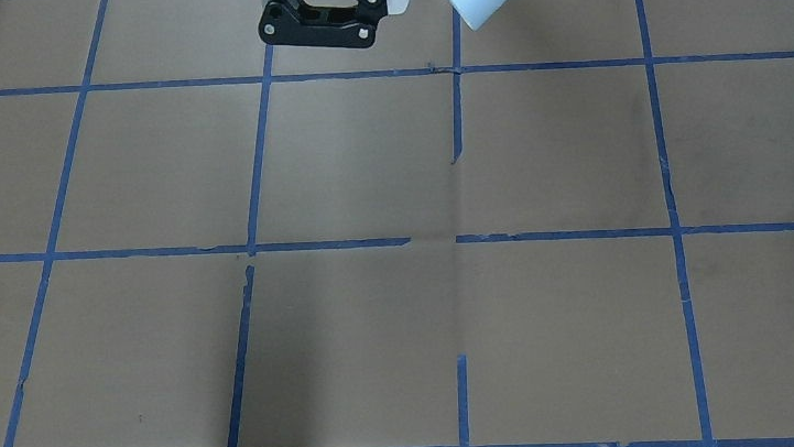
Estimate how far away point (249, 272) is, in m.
0.878
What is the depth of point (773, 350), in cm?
80.9
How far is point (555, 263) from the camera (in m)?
0.864
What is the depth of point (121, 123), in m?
0.981
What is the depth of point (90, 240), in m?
0.909
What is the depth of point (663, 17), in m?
0.997
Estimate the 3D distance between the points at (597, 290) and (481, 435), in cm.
20.3
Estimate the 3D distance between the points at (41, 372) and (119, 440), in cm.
12.6
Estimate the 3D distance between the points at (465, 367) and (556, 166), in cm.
26.7
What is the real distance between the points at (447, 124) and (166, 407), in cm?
46.0
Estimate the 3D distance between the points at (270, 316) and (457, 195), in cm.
25.6
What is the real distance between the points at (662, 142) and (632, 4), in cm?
21.2
